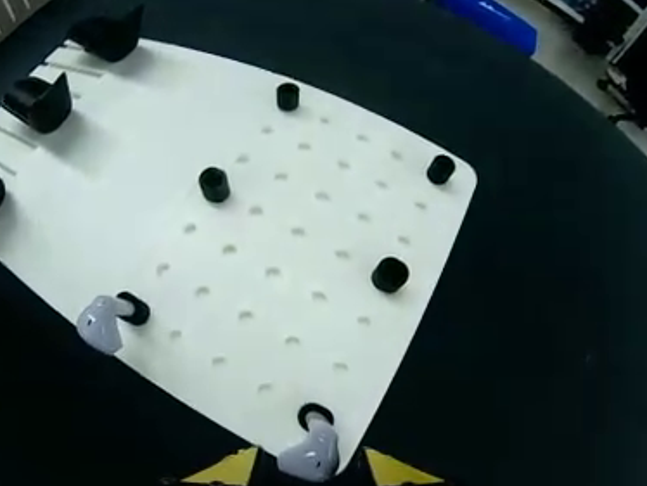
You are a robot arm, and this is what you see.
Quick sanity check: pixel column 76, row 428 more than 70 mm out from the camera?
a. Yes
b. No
a.
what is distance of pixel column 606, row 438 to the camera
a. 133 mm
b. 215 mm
a.
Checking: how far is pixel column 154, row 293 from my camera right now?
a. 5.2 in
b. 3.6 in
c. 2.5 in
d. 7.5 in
a.
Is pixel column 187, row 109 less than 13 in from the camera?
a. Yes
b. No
a.
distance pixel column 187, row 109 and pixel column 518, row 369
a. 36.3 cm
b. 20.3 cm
b.
